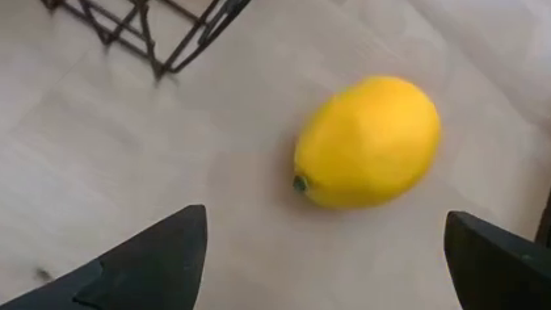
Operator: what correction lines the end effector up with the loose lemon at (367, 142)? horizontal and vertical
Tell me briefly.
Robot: Slide 1.7 cm right and 0.5 cm up.
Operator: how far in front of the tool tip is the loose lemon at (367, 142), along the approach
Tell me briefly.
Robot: I'd say 5.0 cm.
